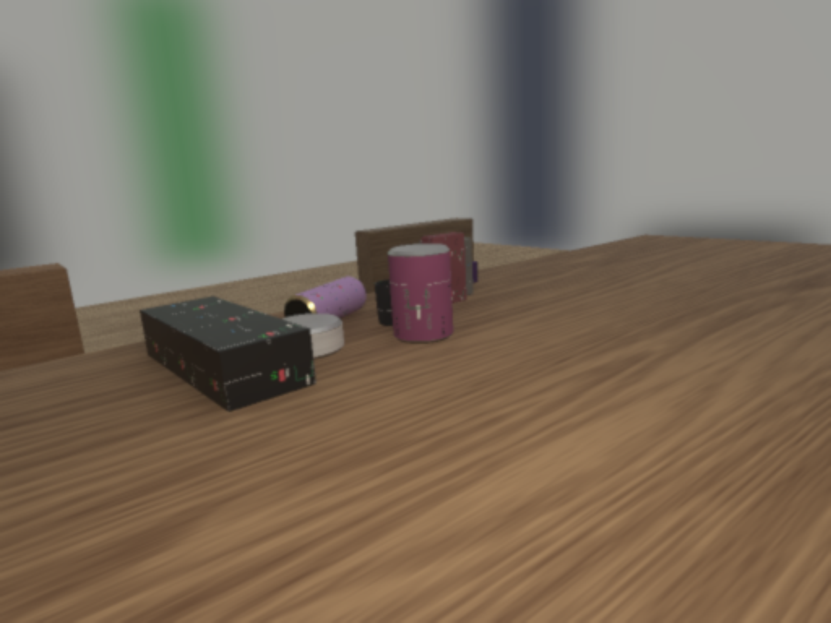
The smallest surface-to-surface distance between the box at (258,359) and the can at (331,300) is 68 millimeters.
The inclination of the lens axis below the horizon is 14 deg.
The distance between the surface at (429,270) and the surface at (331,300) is 172 millimeters.
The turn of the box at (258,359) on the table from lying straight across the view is 50 deg.
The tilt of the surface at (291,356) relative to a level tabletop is 90 deg.
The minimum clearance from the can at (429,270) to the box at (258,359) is 140 millimeters.
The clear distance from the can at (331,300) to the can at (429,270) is 96 millimeters.
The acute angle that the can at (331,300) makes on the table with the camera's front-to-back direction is 26 deg.
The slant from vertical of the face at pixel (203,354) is 1 deg.
